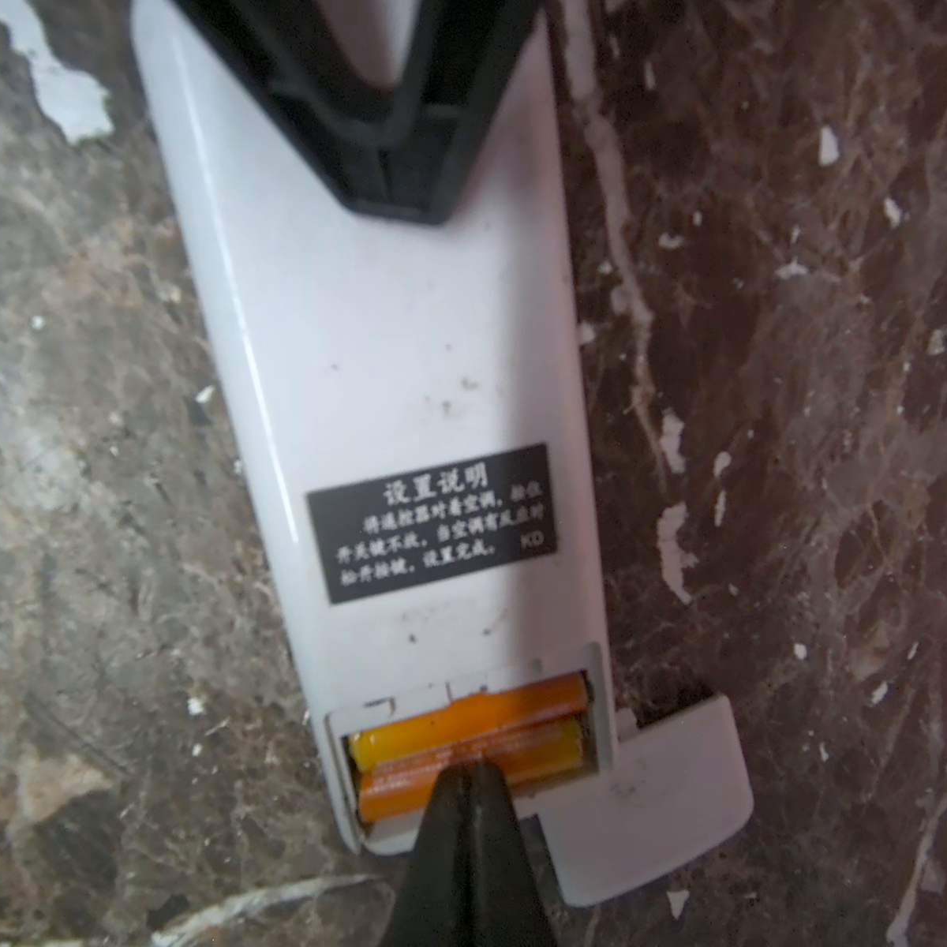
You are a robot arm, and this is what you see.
Give me the range from the camera to the dark label. No need to be exact.
3 inches

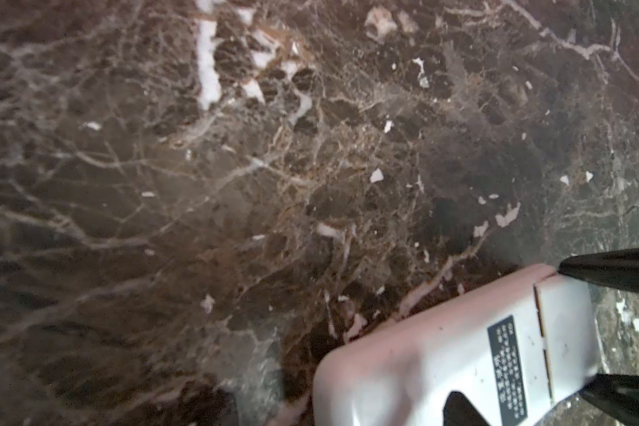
Give me the range from the camera to the dark label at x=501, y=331.
(1) 2 inches
(2) 11 inches
(3) 5 inches
(3) 5 inches

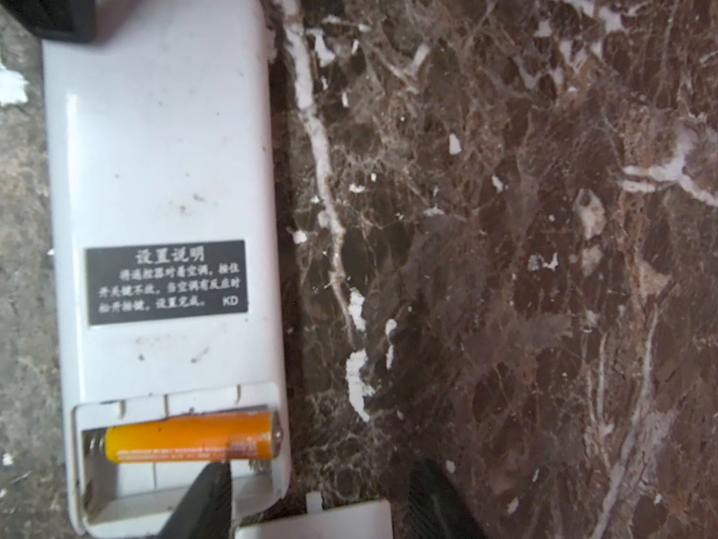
Give me the range from the camera to the orange battery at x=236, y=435.
(1) 6 inches
(2) 4 inches
(3) 10 inches
(2) 4 inches

